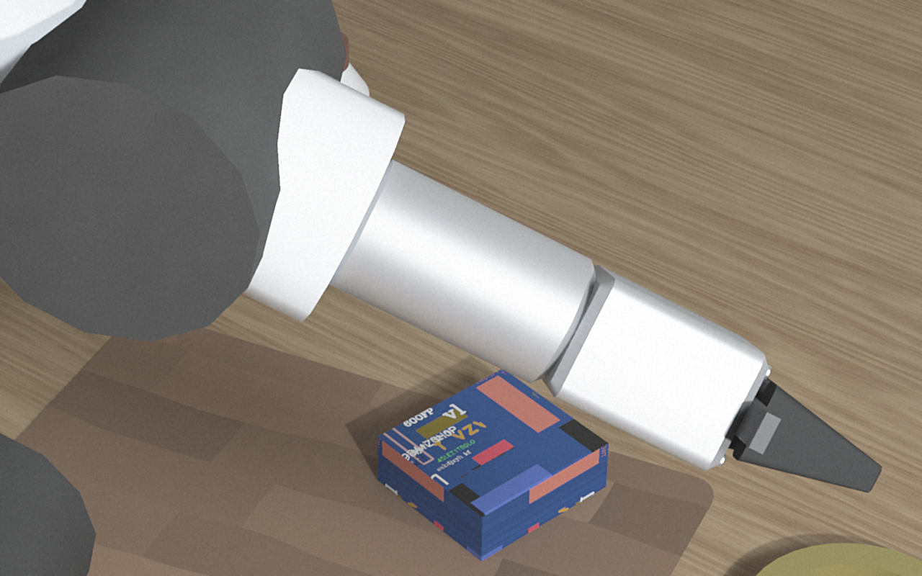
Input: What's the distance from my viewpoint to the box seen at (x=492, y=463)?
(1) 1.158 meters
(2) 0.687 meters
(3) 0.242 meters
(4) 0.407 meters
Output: 1
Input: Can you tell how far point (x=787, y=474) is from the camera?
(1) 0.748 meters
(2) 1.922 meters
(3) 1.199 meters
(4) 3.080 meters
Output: 3
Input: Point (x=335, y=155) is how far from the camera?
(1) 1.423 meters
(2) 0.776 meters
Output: 2
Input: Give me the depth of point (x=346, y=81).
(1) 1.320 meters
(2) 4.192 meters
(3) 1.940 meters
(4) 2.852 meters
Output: 1
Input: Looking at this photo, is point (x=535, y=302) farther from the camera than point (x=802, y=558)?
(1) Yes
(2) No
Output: 2
